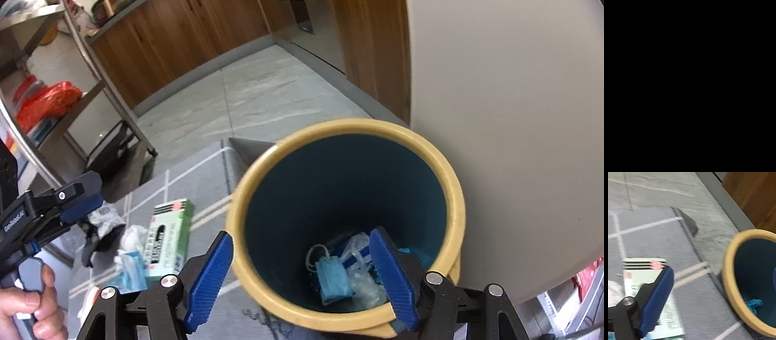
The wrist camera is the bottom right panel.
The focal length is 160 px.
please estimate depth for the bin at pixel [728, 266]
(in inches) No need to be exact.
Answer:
About 11 inches from the camera.
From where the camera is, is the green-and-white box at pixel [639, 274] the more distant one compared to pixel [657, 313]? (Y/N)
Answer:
Y
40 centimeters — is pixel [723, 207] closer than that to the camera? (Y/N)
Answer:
N
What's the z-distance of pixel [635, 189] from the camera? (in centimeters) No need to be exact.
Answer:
Roughly 69 centimeters from the viewpoint.
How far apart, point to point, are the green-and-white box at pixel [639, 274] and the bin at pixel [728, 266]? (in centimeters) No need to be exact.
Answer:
approx 15 centimeters
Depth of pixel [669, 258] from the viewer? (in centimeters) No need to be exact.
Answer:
Depth: 29 centimeters.
